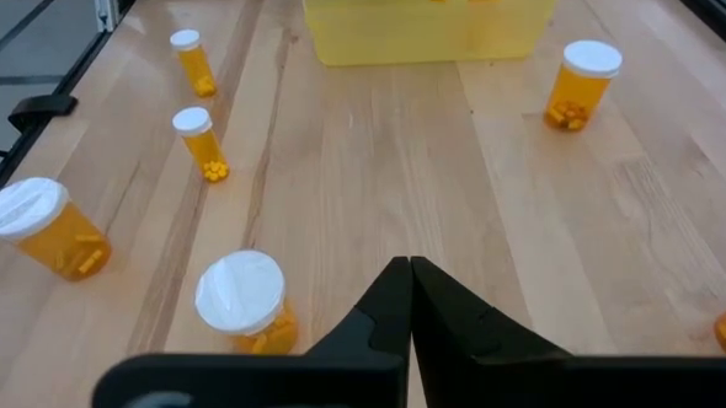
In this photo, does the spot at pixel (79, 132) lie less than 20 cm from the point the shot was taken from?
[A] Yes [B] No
[B]
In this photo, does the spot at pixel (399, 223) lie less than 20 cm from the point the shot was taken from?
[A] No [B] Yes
[A]
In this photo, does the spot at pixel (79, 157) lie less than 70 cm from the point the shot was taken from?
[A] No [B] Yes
[B]
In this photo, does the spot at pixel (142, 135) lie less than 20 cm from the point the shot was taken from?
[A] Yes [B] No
[B]
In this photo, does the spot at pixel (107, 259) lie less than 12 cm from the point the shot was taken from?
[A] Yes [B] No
[B]
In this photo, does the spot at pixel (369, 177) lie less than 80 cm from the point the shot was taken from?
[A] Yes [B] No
[A]
